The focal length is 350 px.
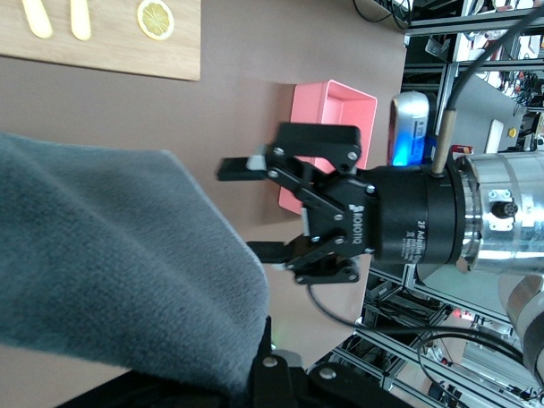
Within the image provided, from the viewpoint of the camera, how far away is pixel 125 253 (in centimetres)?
11.3

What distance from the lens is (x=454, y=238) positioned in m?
0.265

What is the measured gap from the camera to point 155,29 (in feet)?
1.821

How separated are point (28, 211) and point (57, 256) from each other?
0.022 meters

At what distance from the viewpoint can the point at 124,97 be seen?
1.807 ft

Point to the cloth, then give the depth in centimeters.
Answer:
(101, 254), 11.1 centimeters

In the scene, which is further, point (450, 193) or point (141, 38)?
point (141, 38)

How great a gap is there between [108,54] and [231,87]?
0.252 m

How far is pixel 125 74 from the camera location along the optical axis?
1.782 feet

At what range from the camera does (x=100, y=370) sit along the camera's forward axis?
632 millimetres

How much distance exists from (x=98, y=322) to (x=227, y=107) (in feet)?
2.138

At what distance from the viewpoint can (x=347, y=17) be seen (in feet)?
3.084

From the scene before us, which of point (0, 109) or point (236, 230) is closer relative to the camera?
point (0, 109)

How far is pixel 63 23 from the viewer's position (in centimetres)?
46.0

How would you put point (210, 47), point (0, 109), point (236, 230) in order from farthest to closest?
point (236, 230)
point (210, 47)
point (0, 109)

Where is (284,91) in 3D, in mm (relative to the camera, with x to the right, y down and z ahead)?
(31, -268, 825)

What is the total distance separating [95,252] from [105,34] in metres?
0.505

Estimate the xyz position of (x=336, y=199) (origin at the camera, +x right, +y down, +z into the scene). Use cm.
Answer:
(5.3, -0.4, 28.3)
